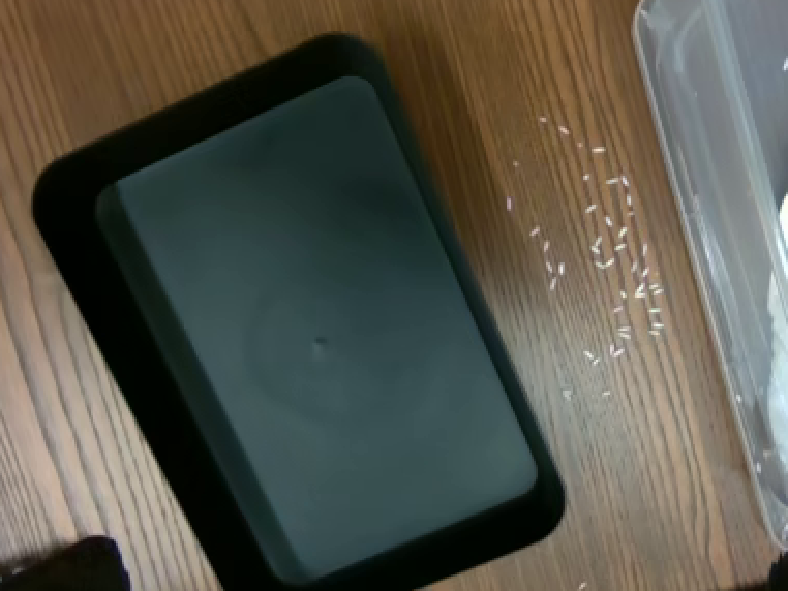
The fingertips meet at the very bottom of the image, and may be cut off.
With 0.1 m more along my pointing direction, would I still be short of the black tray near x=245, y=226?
Yes.
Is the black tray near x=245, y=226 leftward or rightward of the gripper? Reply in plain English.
To reach the black tray near x=245, y=226, the hand has to go left.
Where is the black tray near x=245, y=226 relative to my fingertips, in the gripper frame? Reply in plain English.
Using the gripper's own axes, the move from the fingertips to the black tray near x=245, y=226 is 0.112 m left, 0.033 m down and 0.283 m forward.
